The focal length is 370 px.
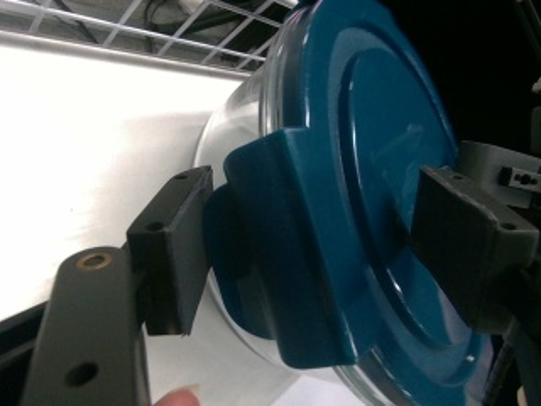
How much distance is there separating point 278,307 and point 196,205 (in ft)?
0.107

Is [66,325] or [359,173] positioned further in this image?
[359,173]

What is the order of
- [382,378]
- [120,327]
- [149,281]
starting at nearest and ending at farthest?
[120,327] → [149,281] → [382,378]

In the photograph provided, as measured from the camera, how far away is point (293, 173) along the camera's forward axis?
86mm

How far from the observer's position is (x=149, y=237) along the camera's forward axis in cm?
7.5

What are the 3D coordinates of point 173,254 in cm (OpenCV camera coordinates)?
(-2.0, 1.1, 7.6)

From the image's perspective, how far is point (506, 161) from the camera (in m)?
0.156

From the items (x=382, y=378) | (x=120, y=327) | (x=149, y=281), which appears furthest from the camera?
(x=382, y=378)

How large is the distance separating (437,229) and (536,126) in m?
0.197

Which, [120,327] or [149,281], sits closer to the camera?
[120,327]

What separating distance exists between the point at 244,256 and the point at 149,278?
0.101 ft

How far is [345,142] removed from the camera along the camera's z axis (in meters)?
0.113

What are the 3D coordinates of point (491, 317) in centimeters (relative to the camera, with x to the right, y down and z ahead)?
(5.0, 2.6, 8.0)

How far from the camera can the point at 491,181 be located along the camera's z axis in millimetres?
156

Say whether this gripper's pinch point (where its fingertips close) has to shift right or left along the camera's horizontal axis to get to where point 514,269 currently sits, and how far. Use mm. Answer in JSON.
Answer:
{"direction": "right", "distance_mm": 42}

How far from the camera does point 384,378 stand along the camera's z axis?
9.9cm

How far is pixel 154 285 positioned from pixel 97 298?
0.055 feet

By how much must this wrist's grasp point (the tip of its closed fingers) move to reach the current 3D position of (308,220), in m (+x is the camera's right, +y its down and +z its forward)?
(-0.002, 0.009, -0.022)

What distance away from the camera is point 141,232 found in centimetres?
7.5

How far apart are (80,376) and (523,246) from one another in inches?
3.25

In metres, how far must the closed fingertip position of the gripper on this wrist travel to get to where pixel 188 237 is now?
0.038

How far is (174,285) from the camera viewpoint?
0.078 m

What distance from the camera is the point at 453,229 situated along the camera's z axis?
0.296 feet

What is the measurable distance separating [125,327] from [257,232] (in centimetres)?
4.0

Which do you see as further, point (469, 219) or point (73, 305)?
point (469, 219)

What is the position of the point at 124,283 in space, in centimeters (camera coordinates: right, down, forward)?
(-2.5, 1.4, 6.5)
